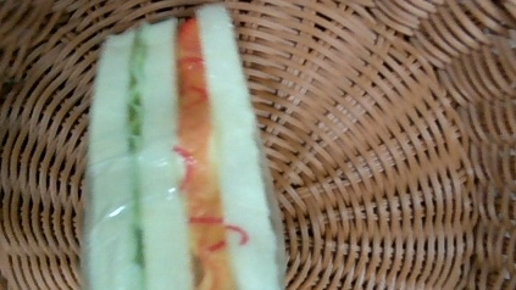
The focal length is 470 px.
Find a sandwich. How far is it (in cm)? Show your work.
Pixel: (186, 235)
Edges: (86, 210), (276, 210)
Span in pixels = 276 − 86 = 190 px
Physical span ≈ 5.7 cm
Depth = focal length × physical span ÷ span in pixels = 470 × 5.7 ÷ 190 = 14.1 cm
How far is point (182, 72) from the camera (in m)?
0.157
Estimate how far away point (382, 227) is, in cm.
20.4
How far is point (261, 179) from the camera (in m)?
0.147
